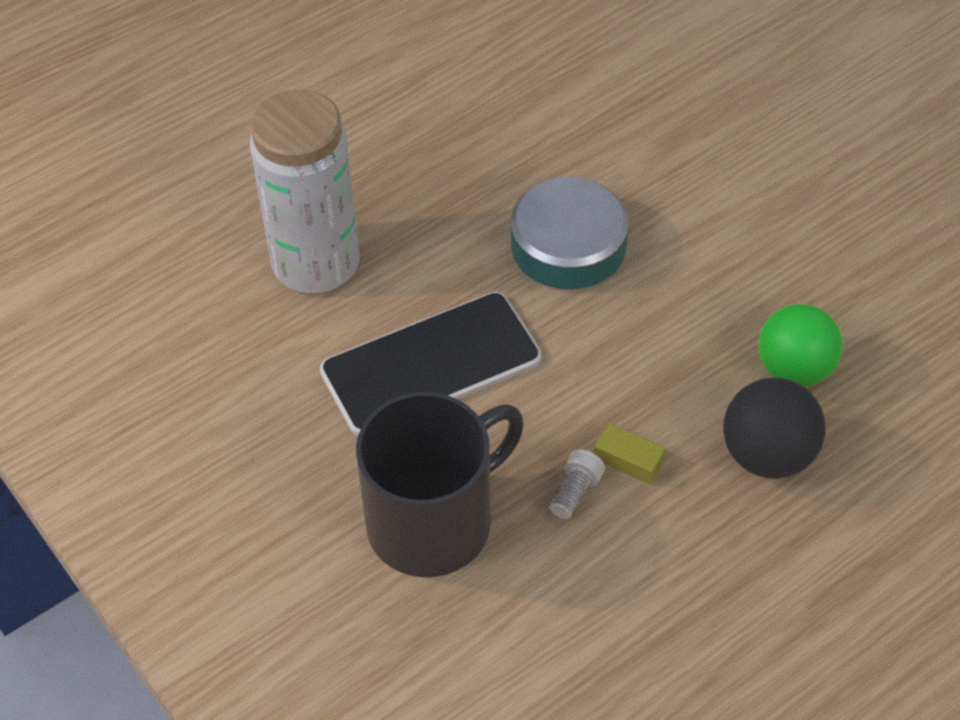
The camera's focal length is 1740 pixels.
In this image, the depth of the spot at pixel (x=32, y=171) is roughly 1.33 m.
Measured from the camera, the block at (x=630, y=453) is 1.15 m away.
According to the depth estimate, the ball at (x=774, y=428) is 1.11 m from the camera.
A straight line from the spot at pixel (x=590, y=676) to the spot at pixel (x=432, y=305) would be 0.31 m long.
